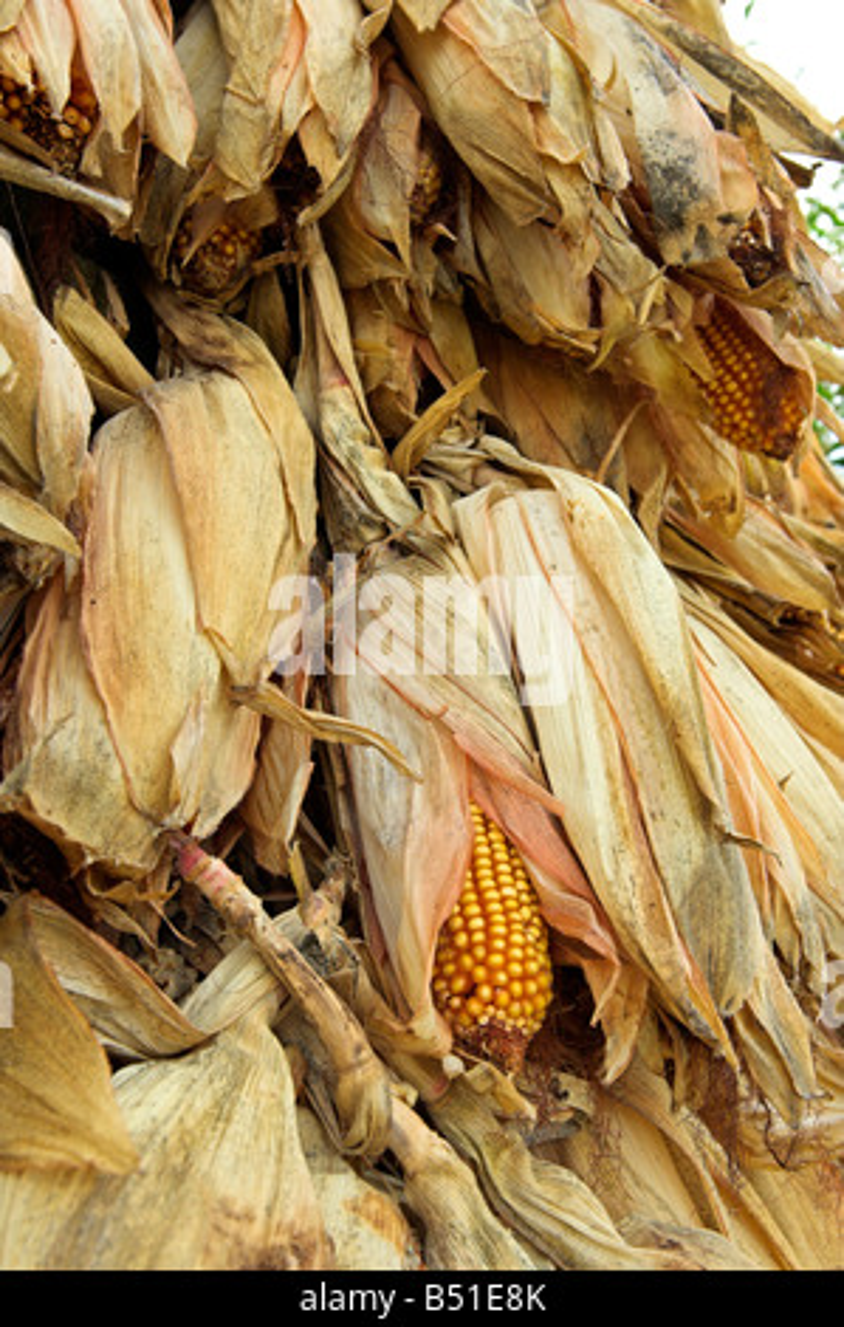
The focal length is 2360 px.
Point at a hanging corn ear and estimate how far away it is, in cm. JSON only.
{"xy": [447, 823], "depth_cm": 85.2}
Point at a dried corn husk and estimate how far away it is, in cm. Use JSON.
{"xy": [622, 732], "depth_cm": 87.5}
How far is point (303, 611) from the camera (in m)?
0.900
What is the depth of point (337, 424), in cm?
96.0
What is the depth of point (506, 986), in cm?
82.3
